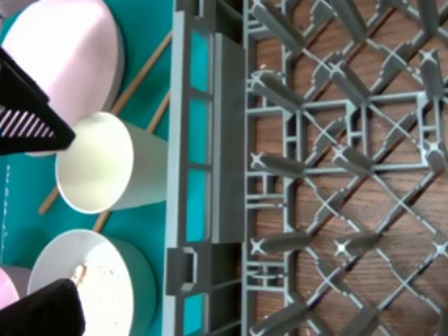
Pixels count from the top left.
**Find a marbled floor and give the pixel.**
I can't spot any marbled floor.

**Give a pixel on any cup, and its distance along the optical axis in millimeters.**
<104, 163>, 326mm

